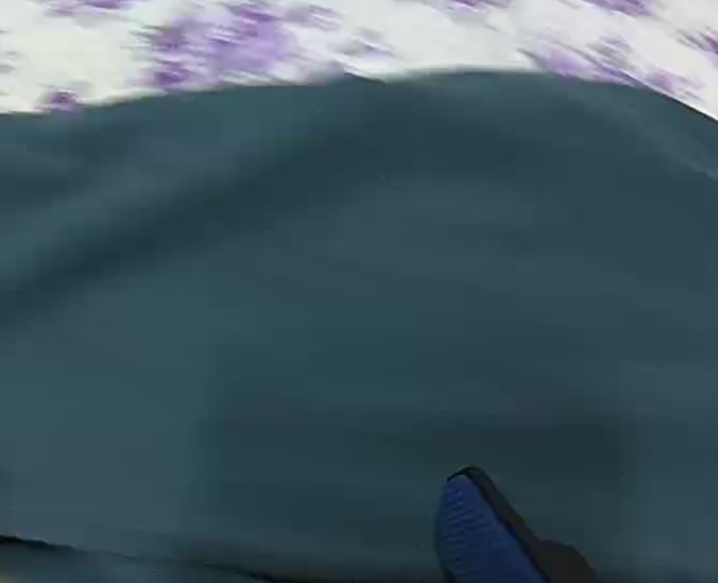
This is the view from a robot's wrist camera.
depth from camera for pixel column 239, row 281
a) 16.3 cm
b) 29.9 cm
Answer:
a) 16.3 cm
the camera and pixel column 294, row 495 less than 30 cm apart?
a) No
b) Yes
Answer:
b) Yes
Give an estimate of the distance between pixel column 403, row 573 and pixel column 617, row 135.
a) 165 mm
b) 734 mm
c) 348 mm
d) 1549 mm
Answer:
a) 165 mm
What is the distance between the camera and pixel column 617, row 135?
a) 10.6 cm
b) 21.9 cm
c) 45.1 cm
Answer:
b) 21.9 cm
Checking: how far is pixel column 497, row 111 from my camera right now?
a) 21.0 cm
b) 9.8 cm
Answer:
a) 21.0 cm
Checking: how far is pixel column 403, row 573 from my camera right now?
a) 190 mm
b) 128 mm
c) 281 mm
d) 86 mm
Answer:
b) 128 mm
